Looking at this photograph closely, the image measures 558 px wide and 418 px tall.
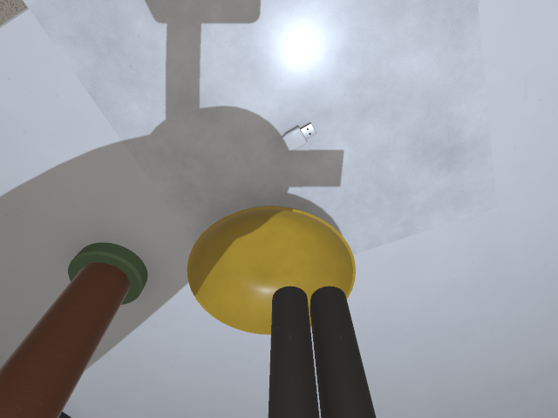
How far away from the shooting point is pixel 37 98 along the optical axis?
0.970 feet

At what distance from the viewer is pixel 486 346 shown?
0.48 m

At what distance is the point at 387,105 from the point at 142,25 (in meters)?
0.23

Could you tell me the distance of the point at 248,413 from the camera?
0.58 metres

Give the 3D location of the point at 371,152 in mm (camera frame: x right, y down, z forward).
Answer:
(98, -59, 325)

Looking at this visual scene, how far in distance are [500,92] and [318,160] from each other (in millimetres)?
184

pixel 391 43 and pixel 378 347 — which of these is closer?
pixel 391 43

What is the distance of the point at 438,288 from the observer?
423 millimetres

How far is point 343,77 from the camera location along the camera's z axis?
0.29m

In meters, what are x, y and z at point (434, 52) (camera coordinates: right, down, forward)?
(0.140, -0.141, 0.278)

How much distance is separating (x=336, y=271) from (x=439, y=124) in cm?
19.4

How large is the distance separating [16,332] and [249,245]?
0.39 m

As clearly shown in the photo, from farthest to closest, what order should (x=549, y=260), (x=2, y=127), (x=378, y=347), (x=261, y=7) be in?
1. (x=378, y=347)
2. (x=549, y=260)
3. (x=2, y=127)
4. (x=261, y=7)

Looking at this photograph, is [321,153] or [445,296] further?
[445,296]

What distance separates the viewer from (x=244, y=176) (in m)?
0.34

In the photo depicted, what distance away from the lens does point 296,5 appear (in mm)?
260

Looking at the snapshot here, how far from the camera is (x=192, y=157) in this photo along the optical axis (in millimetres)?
326

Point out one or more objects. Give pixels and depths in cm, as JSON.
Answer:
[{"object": "USB stick", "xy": [298, 136], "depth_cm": 30.6}, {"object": "bowl", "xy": [265, 263], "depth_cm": 39.3}]
